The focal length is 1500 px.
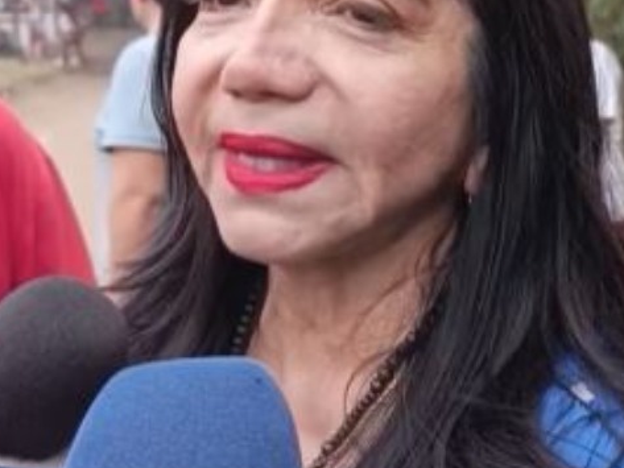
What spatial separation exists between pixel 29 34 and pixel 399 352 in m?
28.9

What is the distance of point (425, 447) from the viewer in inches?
47.1

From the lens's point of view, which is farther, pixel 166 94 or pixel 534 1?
pixel 166 94

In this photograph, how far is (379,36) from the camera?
1.20m

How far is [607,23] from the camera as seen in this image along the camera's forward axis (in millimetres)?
6739

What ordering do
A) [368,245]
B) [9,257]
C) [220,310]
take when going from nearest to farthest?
[368,245] → [220,310] → [9,257]

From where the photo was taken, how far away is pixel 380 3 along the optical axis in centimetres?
119

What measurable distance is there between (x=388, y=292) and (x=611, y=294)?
0.21 meters

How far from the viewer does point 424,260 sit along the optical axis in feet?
4.31

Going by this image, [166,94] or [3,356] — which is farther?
[166,94]

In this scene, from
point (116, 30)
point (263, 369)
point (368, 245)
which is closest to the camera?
point (263, 369)

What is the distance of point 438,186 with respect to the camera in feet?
4.13

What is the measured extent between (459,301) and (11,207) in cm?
104

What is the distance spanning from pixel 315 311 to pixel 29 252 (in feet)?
3.03

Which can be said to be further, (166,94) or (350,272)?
(166,94)

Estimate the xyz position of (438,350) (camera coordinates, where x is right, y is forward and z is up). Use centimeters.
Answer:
(11, 126, -10)

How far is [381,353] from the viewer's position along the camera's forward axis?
1319 millimetres

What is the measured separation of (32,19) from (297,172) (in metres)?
29.4

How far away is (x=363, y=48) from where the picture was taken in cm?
119

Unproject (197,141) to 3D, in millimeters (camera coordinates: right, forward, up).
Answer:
(-96, 1278, 78)

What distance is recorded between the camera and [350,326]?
4.37 ft

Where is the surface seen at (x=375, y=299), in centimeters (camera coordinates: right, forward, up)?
(6, 131, -6)

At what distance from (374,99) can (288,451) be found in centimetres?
31
